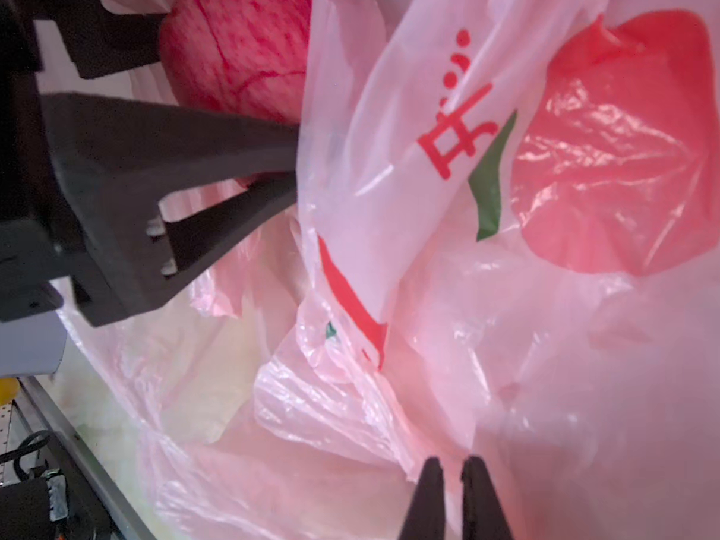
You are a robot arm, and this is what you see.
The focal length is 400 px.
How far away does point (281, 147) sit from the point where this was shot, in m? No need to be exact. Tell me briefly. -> Seen from the camera, point (281, 147) lies at a depth of 0.12 m.
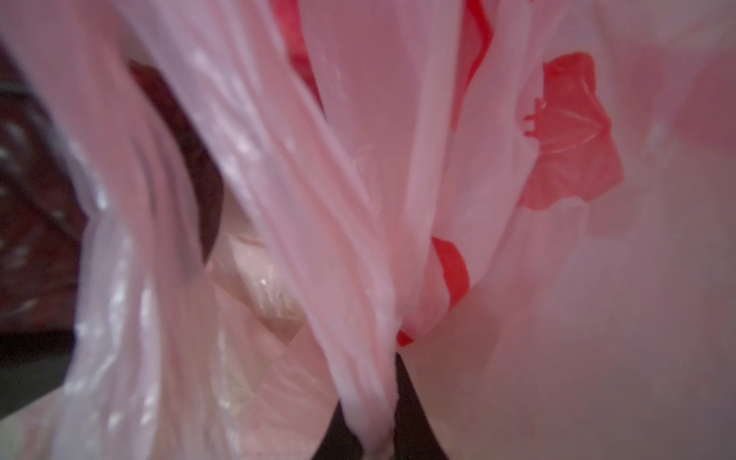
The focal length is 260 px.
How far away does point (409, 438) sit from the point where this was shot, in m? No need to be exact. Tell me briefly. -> Seen from the camera, point (409, 438) lies at a depth of 0.06 m.
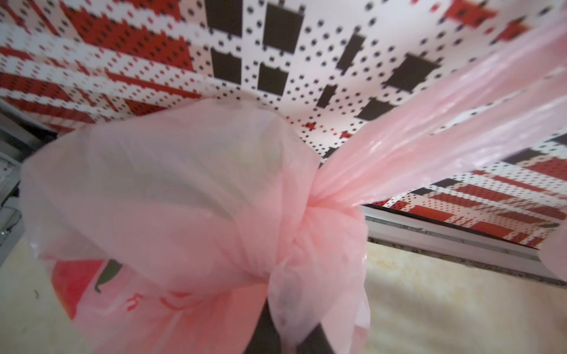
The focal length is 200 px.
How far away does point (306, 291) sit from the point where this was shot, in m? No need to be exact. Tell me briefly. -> Seen from the camera, point (306, 291) lies at a depth of 0.08 m.
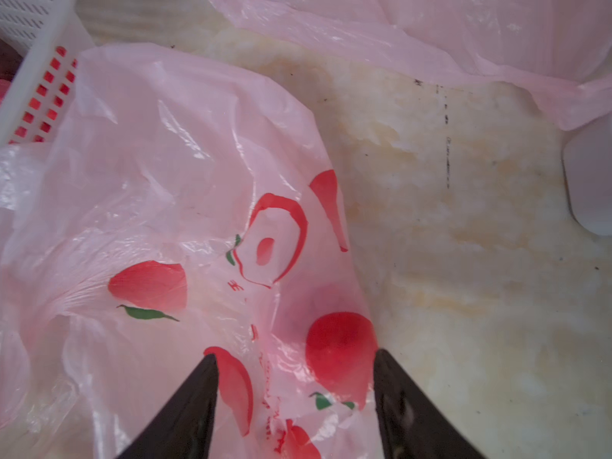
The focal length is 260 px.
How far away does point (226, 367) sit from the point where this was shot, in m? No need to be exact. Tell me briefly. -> Seen from the camera, point (226, 367) lies at a depth of 0.17 m.
